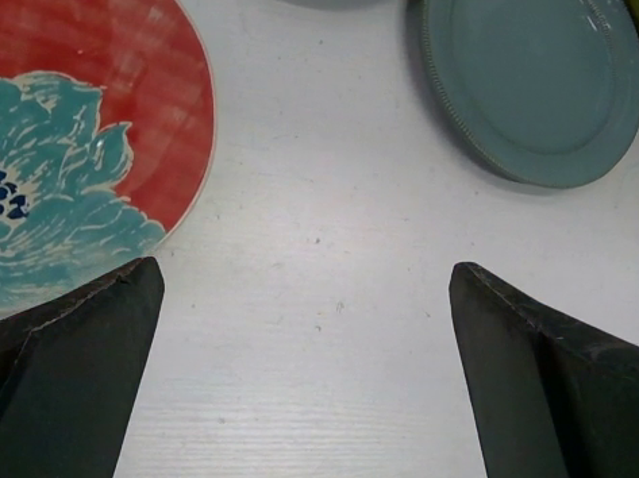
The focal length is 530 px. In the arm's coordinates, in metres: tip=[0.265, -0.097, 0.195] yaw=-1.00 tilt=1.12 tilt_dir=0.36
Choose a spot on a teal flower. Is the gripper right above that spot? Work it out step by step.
Teal flower: at (12, 215)
Where the gripper would land: (194, 295)
Offset right in the picture ~ -0.097 m
Offset up in the picture ~ 0.040 m
Picture right, in the arm's axes = (cos(yaw), sin(yaw)) = (cos(-1.00), sin(-1.00)) = (0.540, -0.841)
Picture up, in the arm's axes = (-sin(yaw), cos(yaw)) = (0.841, 0.540)
Move = offset right * picture right + offset up * picture up = -0.097 * (0.540, -0.841) + 0.040 * (0.841, 0.540) = (-0.019, 0.103) m
Goal = tip + move = (0.265, -0.097) + (-0.019, 0.103) = (0.246, 0.006) m
Length of the move = sqrt((-0.019)**2 + 0.103**2) = 0.105 m
Lined up (within 0.02 m)? 0.105 >= 0.02, so no
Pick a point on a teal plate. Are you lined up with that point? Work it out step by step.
Teal plate: at (535, 60)
Where the gripper would land: (194, 295)
Offset right in the picture ~ 0.255 m
Offset up in the picture ~ 0.189 m
Picture right, in the arm's axes = (cos(yaw), sin(yaw)) = (cos(-1.00), sin(-1.00)) = (0.540, -0.841)
Picture up, in the arm's axes = (-sin(yaw), cos(yaw)) = (0.841, 0.540)
Move = offset right * picture right + offset up * picture up = 0.255 * (0.540, -0.841) + 0.189 * (0.841, 0.540) = (0.297, -0.112) m
Goal = tip + move = (0.265, -0.097) + (0.297, -0.112) = (0.562, -0.209) m
Length of the move = sqrt(0.297**2 + (-0.112)**2) = 0.317 m
Lined up (within 0.02 m)? 0.317 >= 0.02, so no
